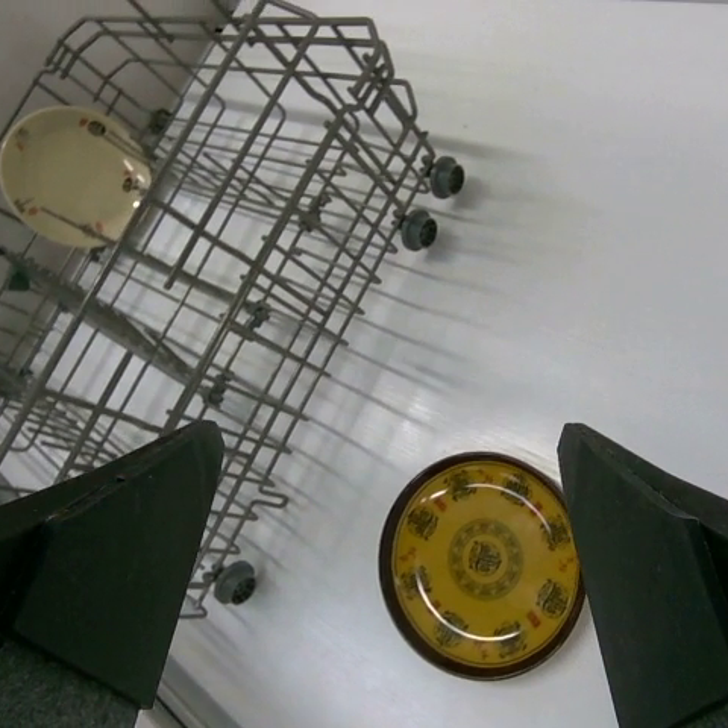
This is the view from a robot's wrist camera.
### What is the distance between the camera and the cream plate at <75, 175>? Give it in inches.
26 inches

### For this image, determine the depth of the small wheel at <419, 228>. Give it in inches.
19 inches

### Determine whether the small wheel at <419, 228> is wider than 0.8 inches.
yep

